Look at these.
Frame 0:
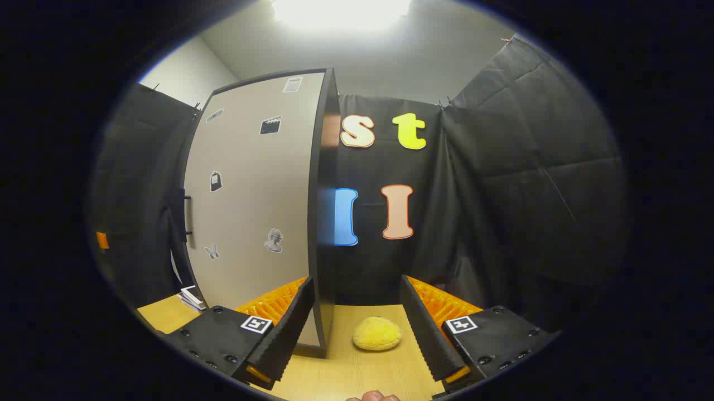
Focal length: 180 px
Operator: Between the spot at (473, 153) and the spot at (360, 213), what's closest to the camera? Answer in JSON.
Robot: {"estimate": "spot at (473, 153)"}
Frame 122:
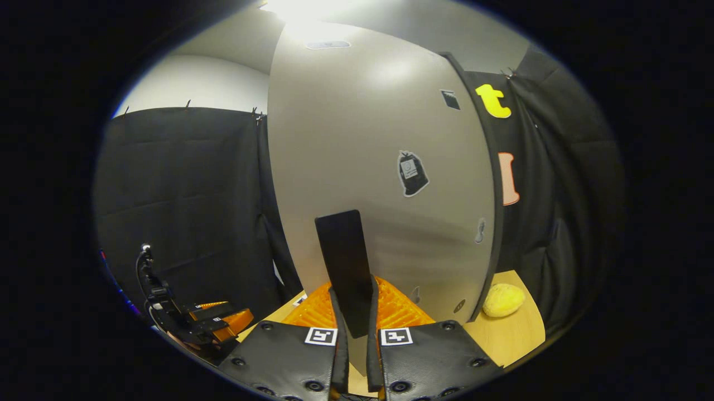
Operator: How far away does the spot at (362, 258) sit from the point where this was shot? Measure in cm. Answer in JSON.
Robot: {"estimate_cm": 13.3}
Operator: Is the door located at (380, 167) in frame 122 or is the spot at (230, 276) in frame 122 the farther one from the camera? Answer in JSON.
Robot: {"estimate": "spot at (230, 276) in frame 122"}
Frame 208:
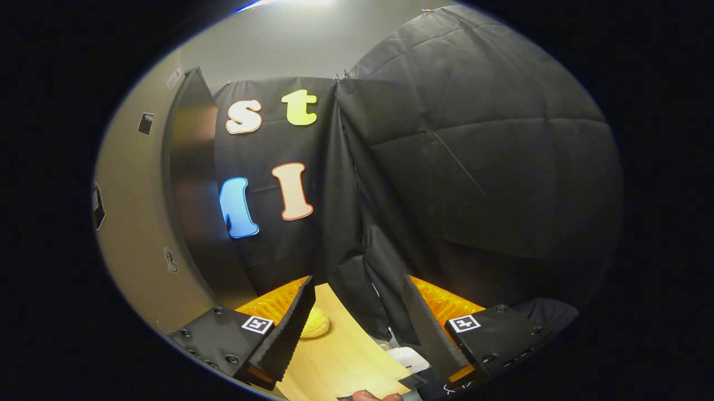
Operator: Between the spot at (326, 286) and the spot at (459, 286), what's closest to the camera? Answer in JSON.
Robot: {"estimate": "spot at (459, 286)"}
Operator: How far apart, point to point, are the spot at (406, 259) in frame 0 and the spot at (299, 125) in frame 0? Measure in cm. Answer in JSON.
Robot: {"estimate_cm": 99.8}
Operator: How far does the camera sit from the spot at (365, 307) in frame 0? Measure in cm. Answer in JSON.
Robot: {"estimate_cm": 71.3}
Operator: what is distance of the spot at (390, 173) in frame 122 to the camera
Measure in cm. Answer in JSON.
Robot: {"estimate_cm": 16.3}
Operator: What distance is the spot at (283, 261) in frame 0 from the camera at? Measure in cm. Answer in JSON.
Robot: {"estimate_cm": 31.1}
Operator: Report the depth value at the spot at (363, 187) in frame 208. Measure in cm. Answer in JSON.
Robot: {"estimate_cm": 91.2}
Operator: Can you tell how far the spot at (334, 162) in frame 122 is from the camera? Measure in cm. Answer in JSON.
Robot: {"estimate_cm": 14.8}
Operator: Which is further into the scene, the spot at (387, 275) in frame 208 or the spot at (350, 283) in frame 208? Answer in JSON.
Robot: {"estimate": "spot at (350, 283) in frame 208"}
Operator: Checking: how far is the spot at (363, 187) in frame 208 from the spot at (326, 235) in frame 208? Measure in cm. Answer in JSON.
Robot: {"estimate_cm": 37.1}
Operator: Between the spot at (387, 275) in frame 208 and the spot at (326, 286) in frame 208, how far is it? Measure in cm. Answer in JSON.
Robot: {"estimate_cm": 31.6}
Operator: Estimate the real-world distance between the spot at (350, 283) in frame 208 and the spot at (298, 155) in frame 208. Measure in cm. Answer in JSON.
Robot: {"estimate_cm": 86.8}
